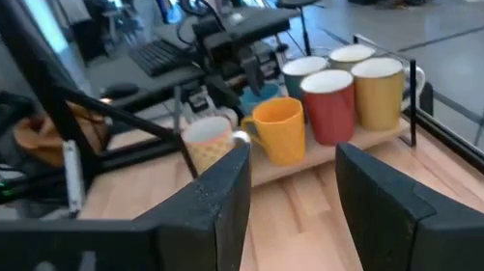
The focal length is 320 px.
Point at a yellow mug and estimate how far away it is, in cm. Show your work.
Pixel: (281, 112)
Edge pixels: (273, 98), (273, 162)
Size in the image = 162 - 98 = 64 px
Actual size ≈ 11.5 cm
Distance = focal length × actual size / size in the image = 320 × 11.5 / 64 = 57.5 cm
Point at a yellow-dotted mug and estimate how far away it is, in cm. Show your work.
Pixel: (210, 137)
Edge pixels: (190, 152), (231, 126)
Size in the image = √((231 - 190)² + (152 - 126)²) = 49 px
Actual size ≈ 7.7 cm
Distance = focal length × actual size / size in the image = 320 × 7.7 / 49 = 50.3 cm
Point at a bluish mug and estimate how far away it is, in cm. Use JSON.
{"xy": [251, 99], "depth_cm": 61.5}
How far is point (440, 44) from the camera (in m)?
2.998
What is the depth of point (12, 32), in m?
0.584
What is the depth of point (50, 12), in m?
4.177
